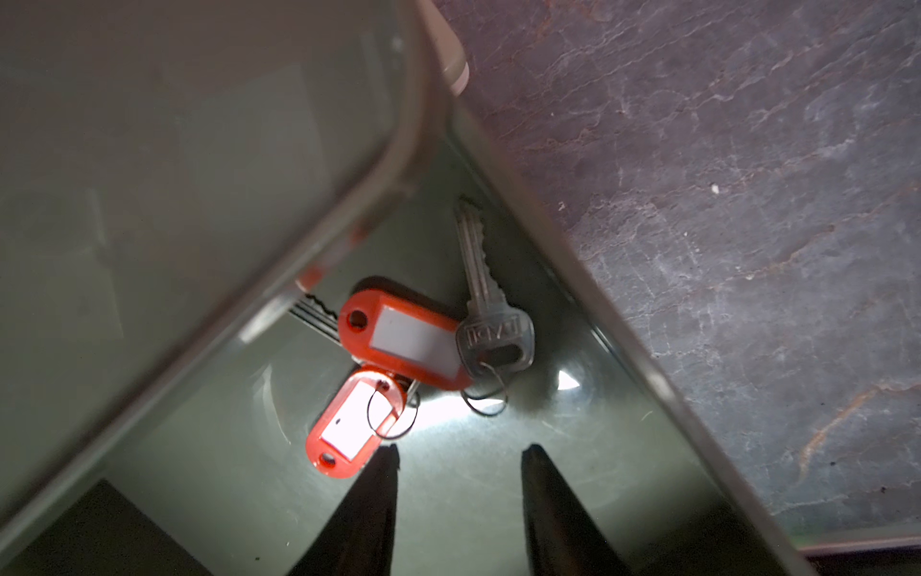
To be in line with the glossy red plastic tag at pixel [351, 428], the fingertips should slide 0.04 metres left.
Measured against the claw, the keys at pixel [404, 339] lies left.
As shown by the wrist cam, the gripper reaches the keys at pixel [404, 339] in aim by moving up.
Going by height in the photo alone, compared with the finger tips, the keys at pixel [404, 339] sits higher.
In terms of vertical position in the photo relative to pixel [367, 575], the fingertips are further up.
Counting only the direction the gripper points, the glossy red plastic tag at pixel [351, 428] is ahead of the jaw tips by 0.02 metres.
